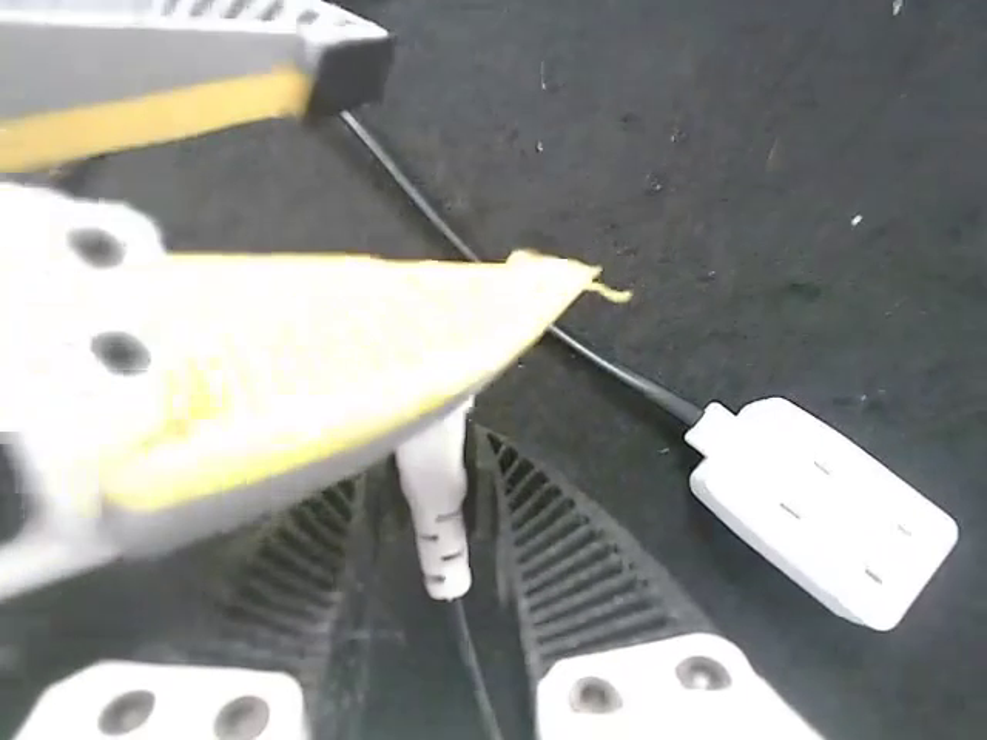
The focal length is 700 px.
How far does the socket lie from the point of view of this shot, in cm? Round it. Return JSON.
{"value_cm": 15}
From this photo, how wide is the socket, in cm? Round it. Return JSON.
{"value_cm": 3}
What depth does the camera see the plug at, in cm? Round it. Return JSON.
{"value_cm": 12}
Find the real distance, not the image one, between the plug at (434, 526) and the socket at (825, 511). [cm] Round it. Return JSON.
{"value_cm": 9}
